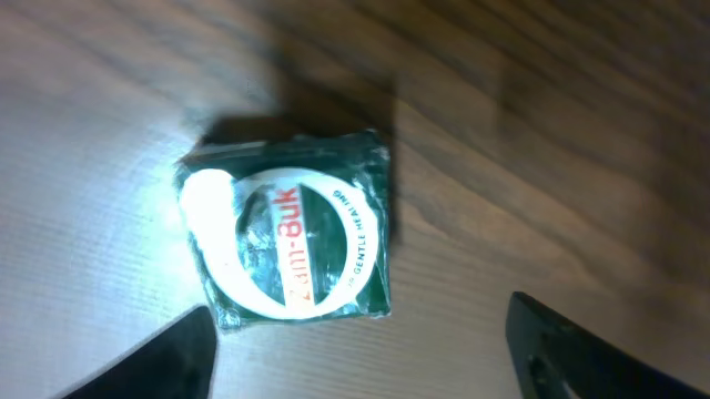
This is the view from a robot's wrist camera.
tip-to-dark green cardboard ointment box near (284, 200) offset: 0.7 in to the left / 1.2 in up / 0.7 in forward.
